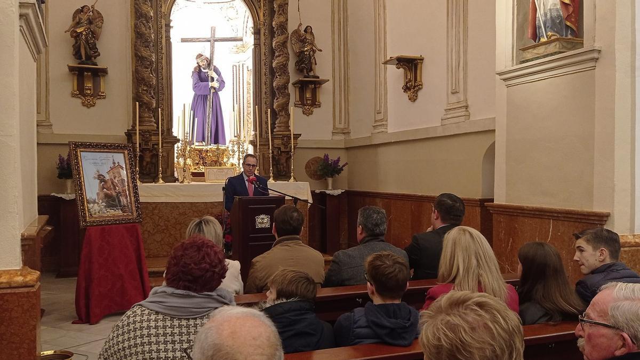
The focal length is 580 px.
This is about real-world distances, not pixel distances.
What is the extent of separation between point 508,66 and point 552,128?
88 centimetres

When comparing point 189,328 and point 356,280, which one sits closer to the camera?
point 189,328

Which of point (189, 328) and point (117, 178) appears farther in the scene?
point (117, 178)

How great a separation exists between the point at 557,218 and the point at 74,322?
4.63m

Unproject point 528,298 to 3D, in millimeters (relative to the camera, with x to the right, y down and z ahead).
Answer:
(1105, 631, 3102)

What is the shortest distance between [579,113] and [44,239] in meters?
4.95

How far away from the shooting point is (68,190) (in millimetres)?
8539

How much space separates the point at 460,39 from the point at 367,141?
9.44 feet

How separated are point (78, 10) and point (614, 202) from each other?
7.76 meters

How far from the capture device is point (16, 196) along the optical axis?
122 inches

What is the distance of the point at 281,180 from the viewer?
32.5 ft

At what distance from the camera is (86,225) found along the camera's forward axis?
219 inches

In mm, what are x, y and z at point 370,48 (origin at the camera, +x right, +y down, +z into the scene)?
(859, -2214, 9867)

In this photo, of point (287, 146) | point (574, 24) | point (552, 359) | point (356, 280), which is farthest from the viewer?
point (287, 146)

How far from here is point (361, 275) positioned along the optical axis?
153 inches

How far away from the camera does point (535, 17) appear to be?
542cm

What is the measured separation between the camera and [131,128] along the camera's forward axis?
9.13m

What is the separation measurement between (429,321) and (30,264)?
2.80 meters

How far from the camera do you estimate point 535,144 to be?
5461 millimetres

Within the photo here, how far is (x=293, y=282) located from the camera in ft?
8.71

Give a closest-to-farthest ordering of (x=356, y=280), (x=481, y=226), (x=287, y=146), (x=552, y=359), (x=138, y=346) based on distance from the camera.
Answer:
(x=138, y=346) < (x=552, y=359) < (x=356, y=280) < (x=481, y=226) < (x=287, y=146)

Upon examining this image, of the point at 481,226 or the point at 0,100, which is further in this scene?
the point at 481,226

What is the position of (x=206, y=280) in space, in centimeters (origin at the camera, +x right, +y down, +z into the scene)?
(-47, 42, 243)
